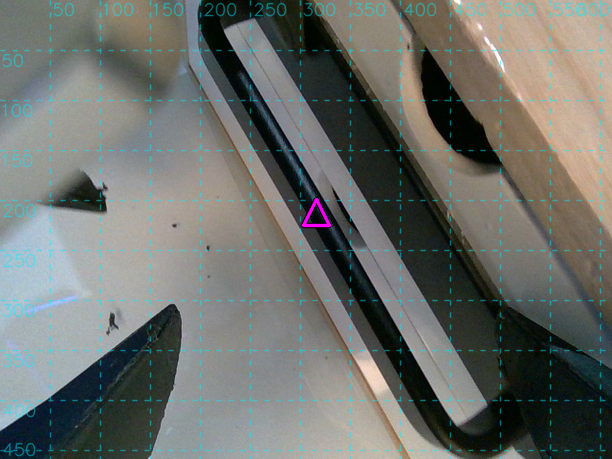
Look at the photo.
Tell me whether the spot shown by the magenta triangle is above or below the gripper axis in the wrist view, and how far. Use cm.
Aligning the fingers with the spot shown by the magenta triangle, as seen in the wrist camera, takes a vertical move of 2.1cm up.

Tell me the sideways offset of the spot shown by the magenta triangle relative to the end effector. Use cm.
Taken left-right from the claw, the spot shown by the magenta triangle is located 0.5cm left.

